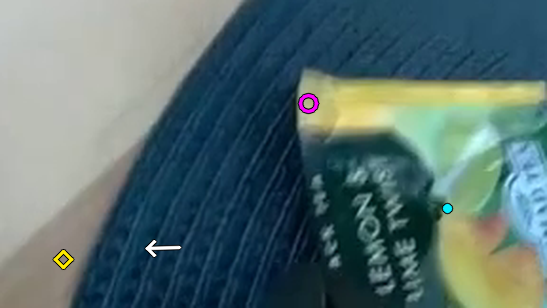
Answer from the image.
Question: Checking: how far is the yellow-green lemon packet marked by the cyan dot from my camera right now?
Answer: Around 125 mm

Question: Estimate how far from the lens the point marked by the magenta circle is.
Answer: Around 123 mm

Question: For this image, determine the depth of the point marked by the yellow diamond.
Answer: Around 101 mm

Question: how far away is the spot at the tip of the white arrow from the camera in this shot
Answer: Around 106 mm

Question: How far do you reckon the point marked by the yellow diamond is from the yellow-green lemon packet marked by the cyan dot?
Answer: Around 75 mm

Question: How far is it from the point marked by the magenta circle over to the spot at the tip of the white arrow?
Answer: Around 43 mm

